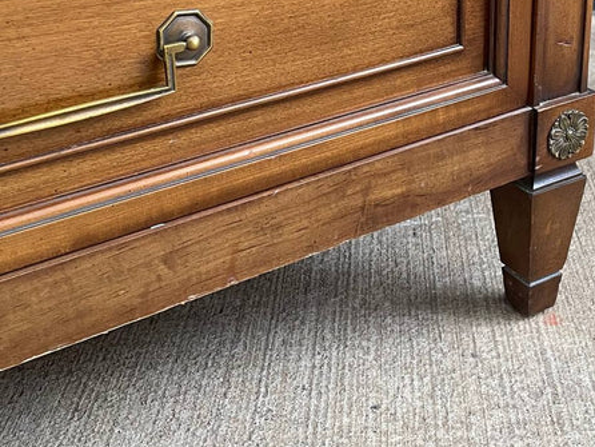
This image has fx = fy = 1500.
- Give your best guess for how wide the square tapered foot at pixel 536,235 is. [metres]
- 0.06 metres
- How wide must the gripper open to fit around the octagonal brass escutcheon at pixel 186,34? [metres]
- 0.04 metres
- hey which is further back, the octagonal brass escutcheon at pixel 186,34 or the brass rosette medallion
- The brass rosette medallion
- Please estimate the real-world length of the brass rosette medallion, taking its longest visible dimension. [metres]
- 0.04 metres
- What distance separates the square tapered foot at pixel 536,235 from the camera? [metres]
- 1.29 metres
